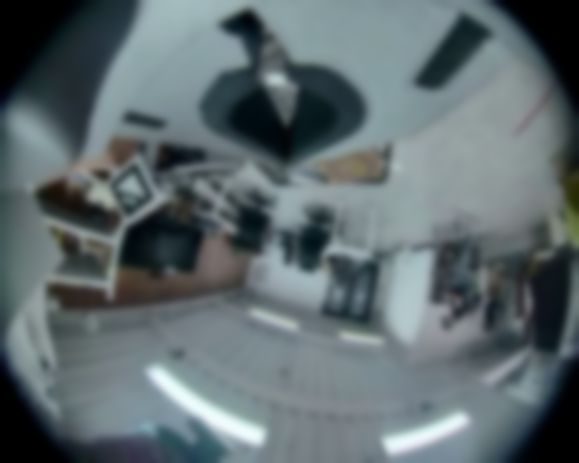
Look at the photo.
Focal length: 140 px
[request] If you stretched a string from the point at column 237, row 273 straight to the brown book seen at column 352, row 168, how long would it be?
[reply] 4.66 m
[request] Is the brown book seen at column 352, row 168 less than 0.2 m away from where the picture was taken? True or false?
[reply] false
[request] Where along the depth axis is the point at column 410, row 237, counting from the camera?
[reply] 2.36 m
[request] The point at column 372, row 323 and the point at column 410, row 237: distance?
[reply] 3.48 m
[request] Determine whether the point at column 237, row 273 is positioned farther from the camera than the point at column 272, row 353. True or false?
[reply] true
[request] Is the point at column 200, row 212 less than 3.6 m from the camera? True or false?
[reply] true
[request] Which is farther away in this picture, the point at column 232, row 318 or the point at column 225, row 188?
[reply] the point at column 232, row 318
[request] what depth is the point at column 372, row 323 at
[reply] 3.86 m
